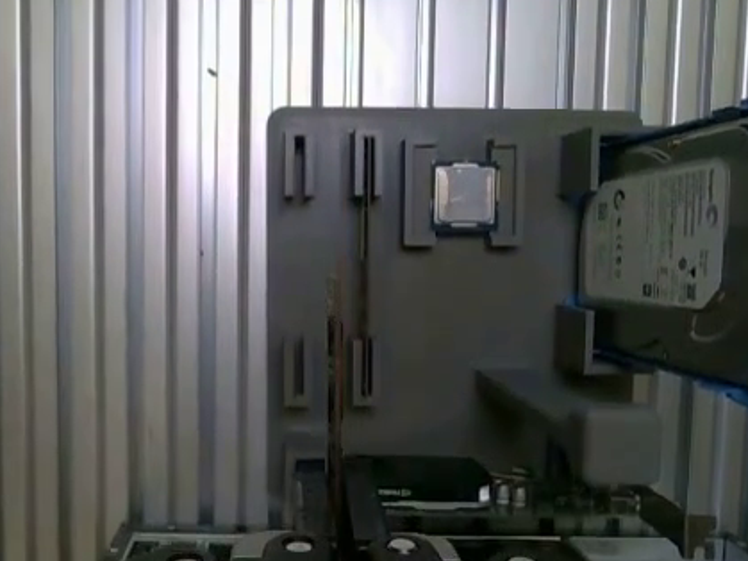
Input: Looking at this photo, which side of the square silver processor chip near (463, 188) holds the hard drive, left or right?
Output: right
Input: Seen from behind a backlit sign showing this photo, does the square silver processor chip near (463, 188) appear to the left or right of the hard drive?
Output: right
